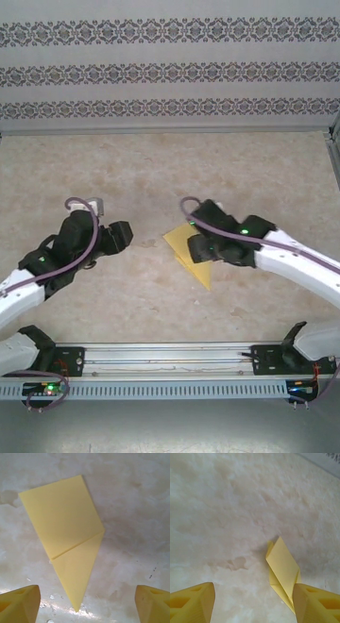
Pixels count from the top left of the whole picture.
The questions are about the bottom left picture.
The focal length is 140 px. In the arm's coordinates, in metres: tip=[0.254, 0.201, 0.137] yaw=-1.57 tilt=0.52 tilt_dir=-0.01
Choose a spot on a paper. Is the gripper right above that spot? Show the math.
Paper: at (66, 538)
Going straight down, the gripper lands at: (86, 567)
Offset right in the picture ~ -0.032 m
Offset up in the picture ~ 0.047 m
Picture right, in the arm's axes = (cos(yaw), sin(yaw)) = (cos(-1.57), sin(-1.57)) = (0.001, -1.000)
Picture up, in the arm's axes = (-sin(yaw), cos(yaw)) = (1.000, 0.001)
Move = offset right * picture right + offset up * picture up = -0.032 * (0.001, -1.000) + 0.047 * (1.000, 0.001) = (0.047, 0.032) m
Target = tip + move = (0.254, 0.201) + (0.047, 0.032) = (0.301, 0.233) m
Distance to move = sqrt(0.047**2 + 0.032**2) = 0.057 m
Lined up (within 0.02 m)? 0.057 >= 0.02, so no
